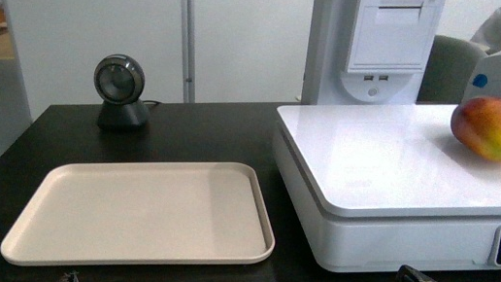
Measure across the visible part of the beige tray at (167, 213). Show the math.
True size ≈ 30.0 cm
Endpoints: (20, 214), (266, 213)
Size in the image = √((266 - 20)² + (214 - 213)²) = 246 px
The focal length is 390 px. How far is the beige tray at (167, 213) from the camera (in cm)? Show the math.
Distance from the camera = focal length · true size / size in the image = 390 · 30.0 / 246 = 47.6 cm
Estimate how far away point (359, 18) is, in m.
0.560
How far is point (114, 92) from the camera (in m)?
0.714
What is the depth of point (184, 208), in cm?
50.4
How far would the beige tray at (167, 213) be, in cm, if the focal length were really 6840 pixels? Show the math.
Distance from the camera = focal length · true size / size in the image = 6840 · 30.0 / 246 = 834.1 cm
